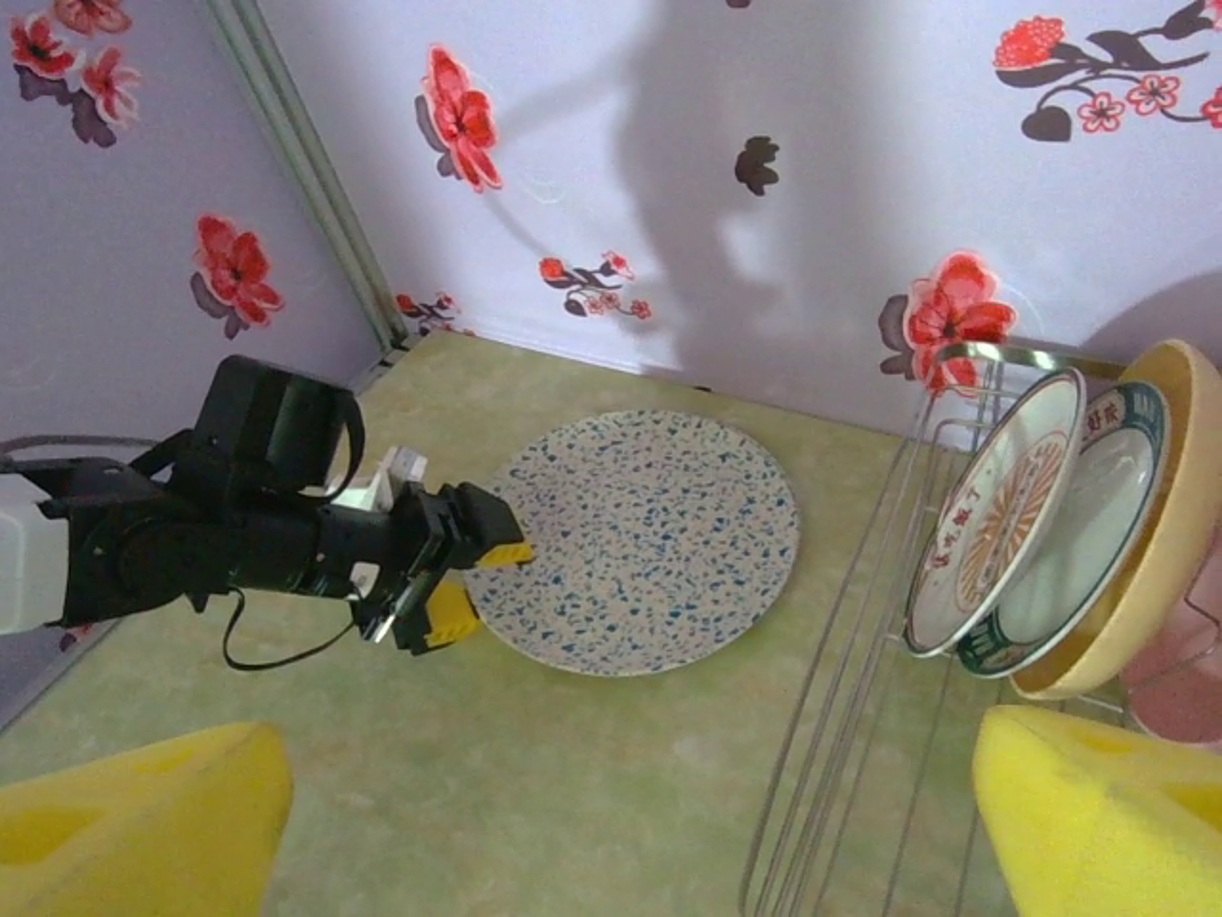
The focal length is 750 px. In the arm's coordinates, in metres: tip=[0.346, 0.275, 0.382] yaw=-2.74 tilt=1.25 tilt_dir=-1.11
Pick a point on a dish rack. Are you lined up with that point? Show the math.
Dish rack: at (841, 746)
Going straight down, the gripper lands: below the image
Offset right in the image ≈ 0.066 m
Offset up in the image ≈ 0.162 m
Image right, in the arm's axes = (cos(yaw), sin(yaw)) = (cos(-2.74), sin(-2.74)) = (-0.920, -0.391)
Image up, in the arm's axes = (-sin(yaw), cos(yaw)) = (0.391, -0.920)
Move = offset right × image right + offset up × image up = 0.066 × (-0.920, -0.391) + 0.162 × (0.391, -0.920) = (0.003, -0.175) m
New position = tip + move = (0.346, 0.275) + (0.003, -0.175) = (0.349, 0.100) m
Distance to move = √(0.003² + (-0.175)²) = 0.175 m
Lined up (within 0.02 m)? 0.175 ≥ 0.02, so no
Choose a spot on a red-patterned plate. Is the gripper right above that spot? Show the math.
Red-patterned plate: at (995, 507)
Going straight down, the gripper lands: below the image
Offset right in the image ≈ 0.181 m
Offset up in the image ≈ 0.264 m
Image right, in the arm's axes = (cos(yaw), sin(yaw)) = (cos(-2.74), sin(-2.74)) = (-0.920, -0.391)
Image up, in the arm's axes = (-sin(yaw), cos(yaw)) = (0.391, -0.920)
Move = offset right × image right + offset up × image up = 0.181 × (-0.920, -0.391) + 0.264 × (0.391, -0.920) = (-0.063, -0.314) m
New position = tip + move = (0.346, 0.275) + (-0.063, -0.314) = (0.283, -0.039) m
Distance to move = √((-0.063)² + (-0.314)²) = 0.320 m
Lined up (within 0.02 m)? 0.320 ≥ 0.02, so no
